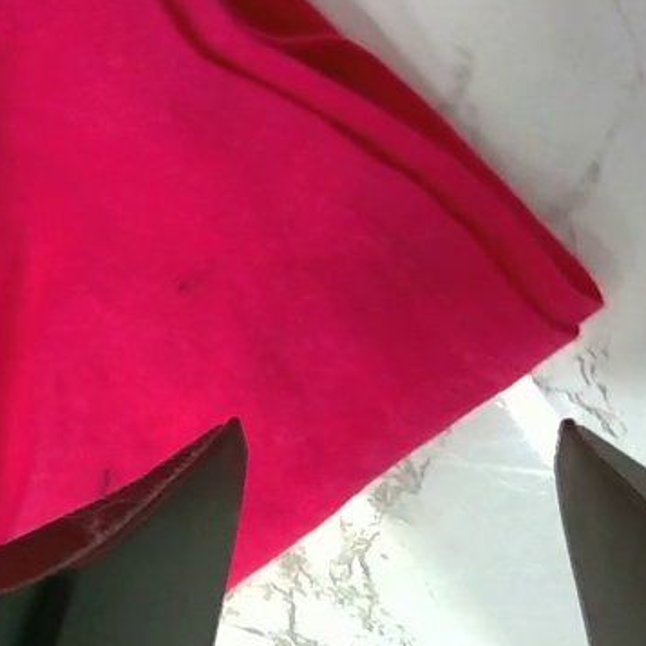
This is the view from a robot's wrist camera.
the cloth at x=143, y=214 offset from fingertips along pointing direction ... 6.5 cm
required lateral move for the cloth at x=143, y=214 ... left
